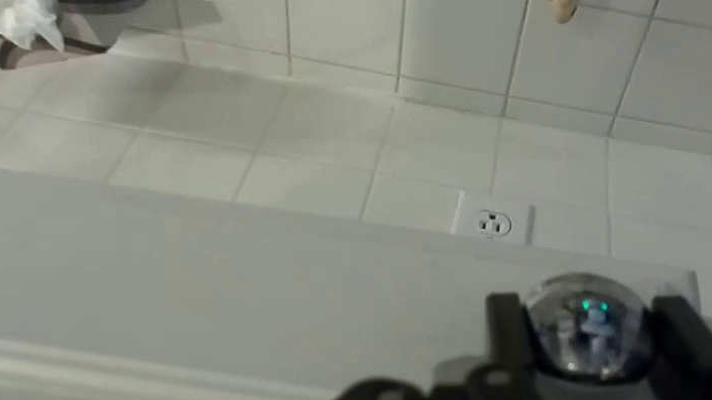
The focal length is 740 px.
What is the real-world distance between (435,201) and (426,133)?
0.097 m

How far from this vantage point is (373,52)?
2.485 feet

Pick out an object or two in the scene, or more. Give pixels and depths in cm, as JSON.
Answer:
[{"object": "round silver knob", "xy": [587, 339], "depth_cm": 16.0}]

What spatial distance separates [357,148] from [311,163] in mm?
49

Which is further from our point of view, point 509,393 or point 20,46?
point 20,46

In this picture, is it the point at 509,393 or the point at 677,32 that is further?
the point at 677,32

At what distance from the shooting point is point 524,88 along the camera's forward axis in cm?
74.3

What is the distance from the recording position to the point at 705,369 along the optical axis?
125mm

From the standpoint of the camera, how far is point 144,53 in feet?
2.714

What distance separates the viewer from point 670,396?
0.146m

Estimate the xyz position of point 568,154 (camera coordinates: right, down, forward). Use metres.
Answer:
(0.216, -0.047, 0.736)

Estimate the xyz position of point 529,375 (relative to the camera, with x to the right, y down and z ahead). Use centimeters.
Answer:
(3.1, 3.1, 12.6)

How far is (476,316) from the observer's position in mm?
200

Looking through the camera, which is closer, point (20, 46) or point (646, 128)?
point (20, 46)

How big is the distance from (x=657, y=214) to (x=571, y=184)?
86mm

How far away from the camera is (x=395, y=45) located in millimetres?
745

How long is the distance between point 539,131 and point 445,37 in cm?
13.8

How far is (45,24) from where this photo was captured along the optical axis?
2.095ft
